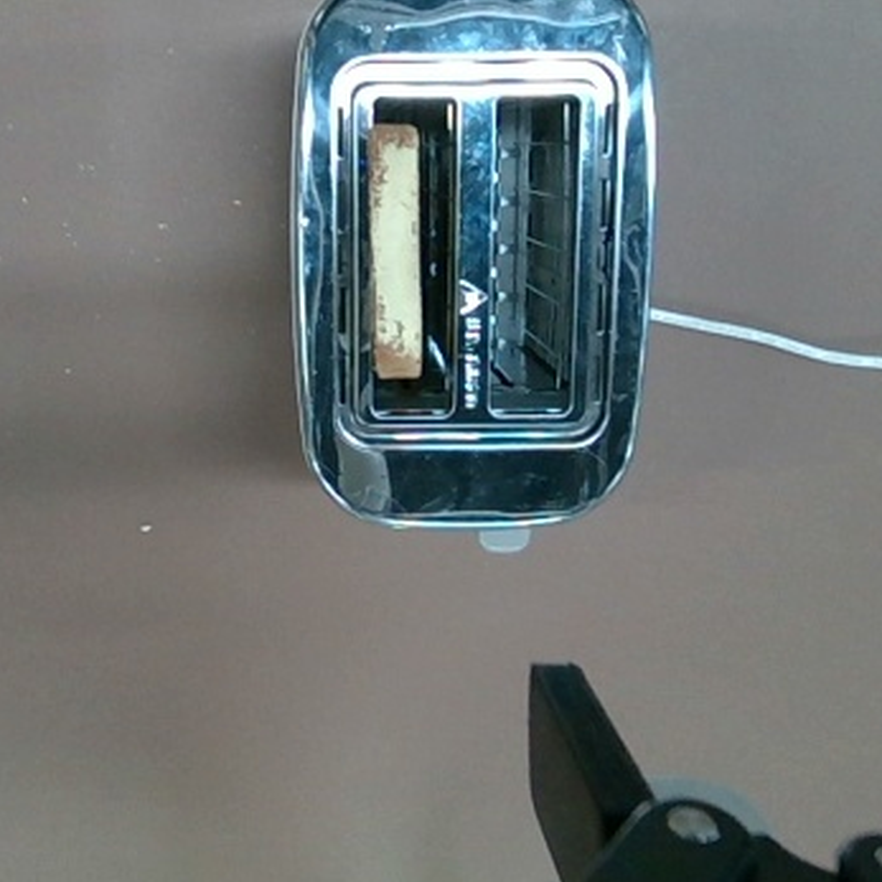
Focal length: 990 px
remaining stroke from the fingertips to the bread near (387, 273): 0.27 metres
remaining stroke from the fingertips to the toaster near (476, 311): 0.27 metres
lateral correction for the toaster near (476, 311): right
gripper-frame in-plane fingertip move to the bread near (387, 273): right 0.05 metres; up 0.05 metres
